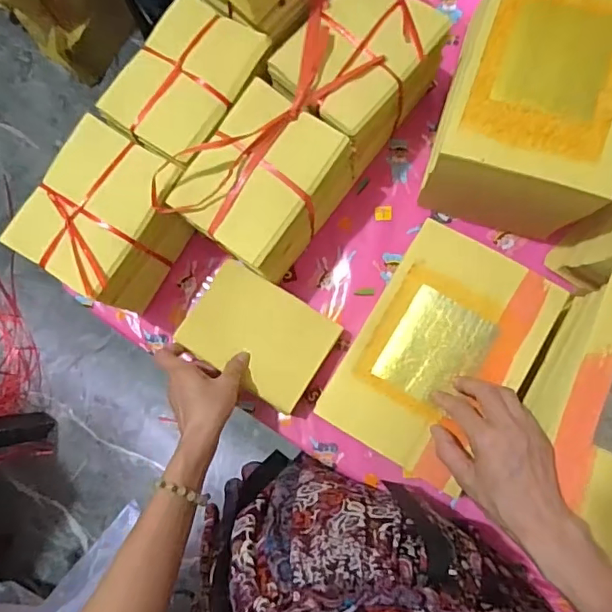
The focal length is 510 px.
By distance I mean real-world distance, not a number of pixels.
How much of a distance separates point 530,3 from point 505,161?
0.16m

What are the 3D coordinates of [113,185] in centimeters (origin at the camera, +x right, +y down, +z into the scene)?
(-20.0, -12.5, 53.5)

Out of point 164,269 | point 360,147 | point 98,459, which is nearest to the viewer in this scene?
point 360,147

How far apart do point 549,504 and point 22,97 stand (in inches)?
66.66

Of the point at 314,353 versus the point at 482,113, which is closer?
the point at 482,113

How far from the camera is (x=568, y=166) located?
1.531ft

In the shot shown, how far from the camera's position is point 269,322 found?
0.59 meters

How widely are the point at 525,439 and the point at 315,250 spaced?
33.8 centimetres

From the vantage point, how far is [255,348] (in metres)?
0.59

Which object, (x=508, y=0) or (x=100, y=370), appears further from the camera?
(x=100, y=370)

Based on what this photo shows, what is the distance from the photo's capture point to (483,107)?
484 mm

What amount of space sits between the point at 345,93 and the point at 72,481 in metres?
1.27

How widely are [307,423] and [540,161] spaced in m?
0.38

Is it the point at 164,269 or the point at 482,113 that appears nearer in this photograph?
the point at 482,113

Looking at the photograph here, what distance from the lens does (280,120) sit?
1.727ft

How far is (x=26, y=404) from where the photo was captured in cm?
138.3

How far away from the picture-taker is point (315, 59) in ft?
1.74

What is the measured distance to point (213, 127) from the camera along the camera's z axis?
1.760 feet

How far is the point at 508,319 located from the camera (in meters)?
0.51

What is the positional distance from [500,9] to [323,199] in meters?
0.25

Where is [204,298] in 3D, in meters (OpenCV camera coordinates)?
(-0.120, -0.008, 0.602)

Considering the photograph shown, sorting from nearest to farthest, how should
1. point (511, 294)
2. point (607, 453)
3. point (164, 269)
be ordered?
1. point (607, 453)
2. point (511, 294)
3. point (164, 269)

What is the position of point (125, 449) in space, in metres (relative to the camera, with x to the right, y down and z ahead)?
(-0.490, 0.389, 1.382)
